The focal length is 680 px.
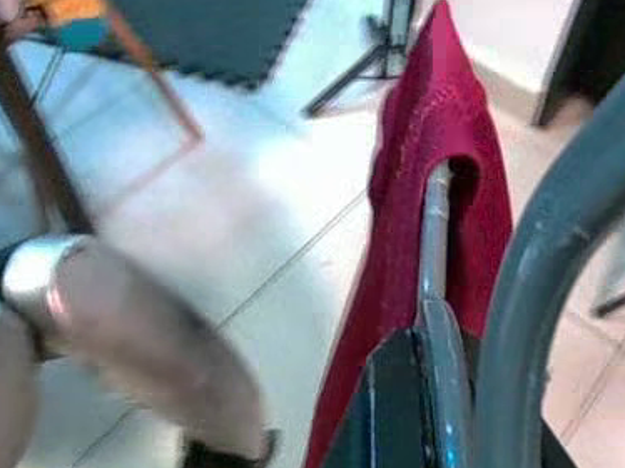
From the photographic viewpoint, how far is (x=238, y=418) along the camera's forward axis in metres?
0.62

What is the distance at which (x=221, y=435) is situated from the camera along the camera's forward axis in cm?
61.8

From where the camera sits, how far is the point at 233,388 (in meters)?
0.60

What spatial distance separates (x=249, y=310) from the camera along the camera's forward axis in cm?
111.2

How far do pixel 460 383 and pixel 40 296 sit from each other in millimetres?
430

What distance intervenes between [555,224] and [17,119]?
102.4 cm

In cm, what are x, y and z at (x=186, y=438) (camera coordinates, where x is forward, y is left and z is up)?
(66.3, 12.3, -20.0)

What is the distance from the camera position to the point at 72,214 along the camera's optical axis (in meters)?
1.13

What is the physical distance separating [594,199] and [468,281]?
6.8cm

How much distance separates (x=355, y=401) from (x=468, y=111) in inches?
3.07

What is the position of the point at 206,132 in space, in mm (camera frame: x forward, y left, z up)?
(1343, 207, 197)

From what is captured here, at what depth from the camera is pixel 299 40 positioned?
149.1cm

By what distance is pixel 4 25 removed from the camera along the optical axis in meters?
0.95

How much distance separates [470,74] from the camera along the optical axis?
0.15 meters

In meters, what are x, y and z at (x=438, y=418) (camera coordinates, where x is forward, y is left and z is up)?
(0.073, -0.014, -0.020)

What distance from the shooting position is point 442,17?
0.573 ft

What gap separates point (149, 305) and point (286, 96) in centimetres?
93.7
